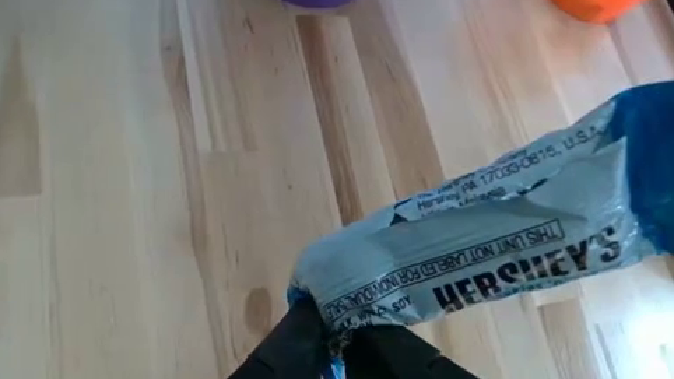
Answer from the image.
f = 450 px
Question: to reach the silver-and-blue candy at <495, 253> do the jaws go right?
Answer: Yes

